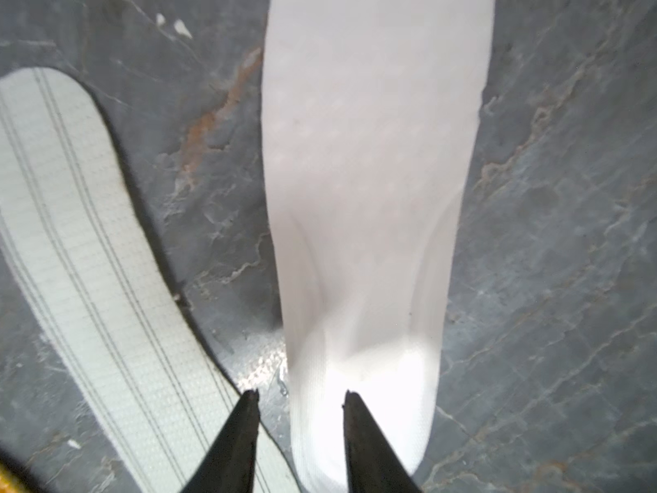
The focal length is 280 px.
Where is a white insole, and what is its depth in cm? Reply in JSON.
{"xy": [372, 84], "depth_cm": 9.5}
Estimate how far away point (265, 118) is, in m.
0.099
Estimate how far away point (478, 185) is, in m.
0.104
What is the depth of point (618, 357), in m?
0.118
